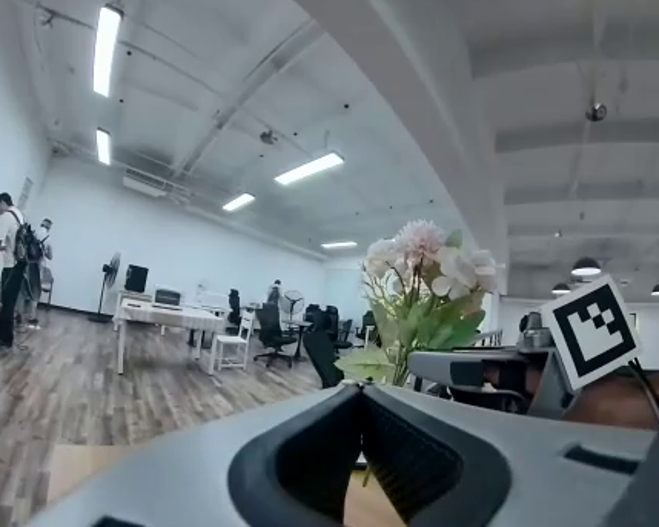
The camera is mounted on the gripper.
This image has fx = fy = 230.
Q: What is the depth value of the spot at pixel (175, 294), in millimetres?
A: 2591 mm
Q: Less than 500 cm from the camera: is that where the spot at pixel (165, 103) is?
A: Yes
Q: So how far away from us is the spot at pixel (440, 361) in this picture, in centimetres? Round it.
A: 17 cm
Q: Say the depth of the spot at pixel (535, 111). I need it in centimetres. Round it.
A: 182 cm
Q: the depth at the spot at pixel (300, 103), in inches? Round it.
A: 101 in
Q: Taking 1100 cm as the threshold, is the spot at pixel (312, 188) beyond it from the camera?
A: No
